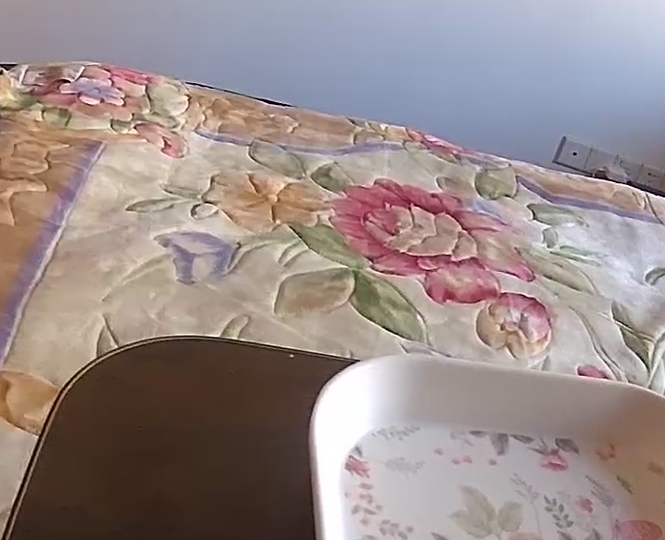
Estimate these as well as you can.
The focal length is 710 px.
The z-distance from the camera to the floral bedspread at pixel column 324, row 244 is 84.0 centimeters.
Between pixel column 328, row 362 and the floral tray at pixel column 525, row 511, the one more in the foreground is the floral tray at pixel column 525, row 511.
Of pixel column 22, row 124 and pixel column 309, row 483, the camera is closer to pixel column 309, row 483.
Of pixel column 545, row 454 and pixel column 144, row 243, the shallower in depth is pixel column 545, row 454.
As far as I can tell, pixel column 306, row 27 is 178.9 centimeters from the camera.
